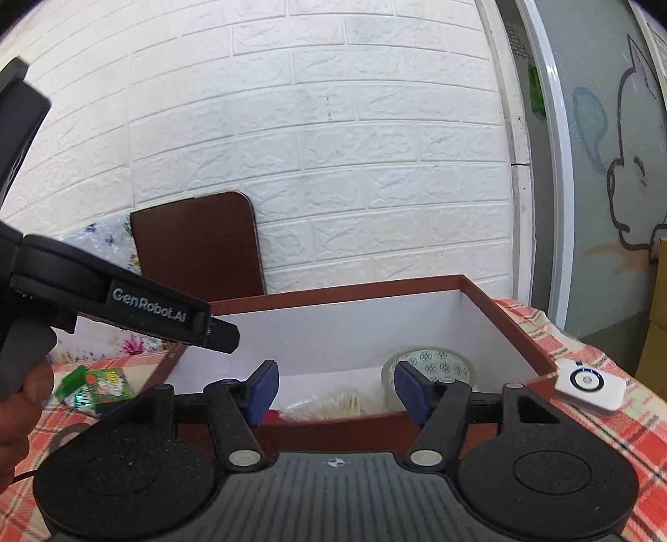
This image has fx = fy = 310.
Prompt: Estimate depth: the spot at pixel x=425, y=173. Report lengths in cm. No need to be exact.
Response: 49

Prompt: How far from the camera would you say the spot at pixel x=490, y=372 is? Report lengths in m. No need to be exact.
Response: 0.25

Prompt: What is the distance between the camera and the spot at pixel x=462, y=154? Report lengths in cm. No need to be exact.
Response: 49

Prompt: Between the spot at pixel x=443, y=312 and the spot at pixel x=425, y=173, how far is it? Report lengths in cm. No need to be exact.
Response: 28

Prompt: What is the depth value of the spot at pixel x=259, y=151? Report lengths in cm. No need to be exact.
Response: 44

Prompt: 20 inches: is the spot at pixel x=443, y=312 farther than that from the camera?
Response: Nope

